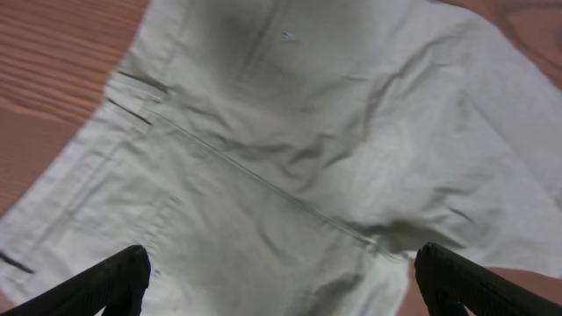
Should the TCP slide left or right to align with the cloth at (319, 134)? right
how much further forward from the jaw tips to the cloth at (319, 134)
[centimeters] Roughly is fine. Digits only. 22
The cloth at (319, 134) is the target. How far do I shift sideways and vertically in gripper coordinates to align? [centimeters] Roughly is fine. 4 to the right, 4 down
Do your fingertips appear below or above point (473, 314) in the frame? above
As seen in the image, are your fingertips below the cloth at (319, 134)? yes
